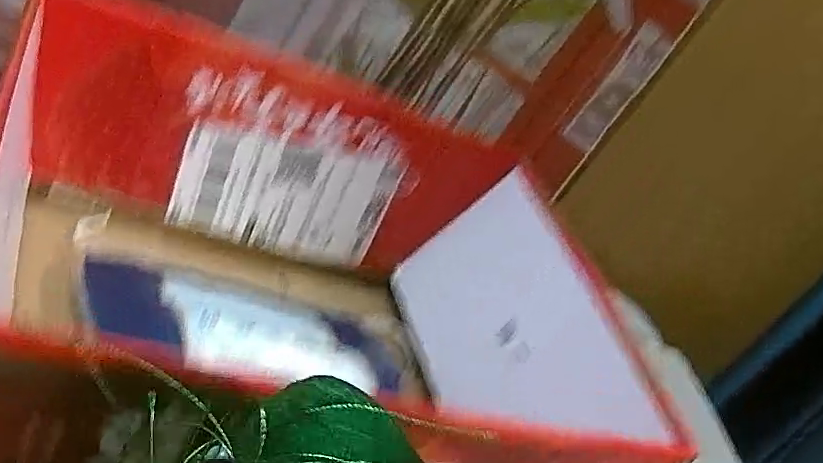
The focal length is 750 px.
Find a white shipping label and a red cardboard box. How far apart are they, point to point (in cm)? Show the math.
White shipping label: pixel (259, 188), depth ~ 42.5 cm
Red cardboard box: pixel (126, 103), depth ~ 37.1 cm
Offset across the image ~ 7.6 cm
Depth offset = 42.5 - 37.1 = 5.4 cm
Straight-line distance = sqrt(offset across the image**2 + depth offset**2) = sqrt(7.6**2 + 5.4**2) = 9.3 cm
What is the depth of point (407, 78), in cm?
67.1
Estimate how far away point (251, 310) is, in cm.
40.5
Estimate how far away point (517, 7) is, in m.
0.628
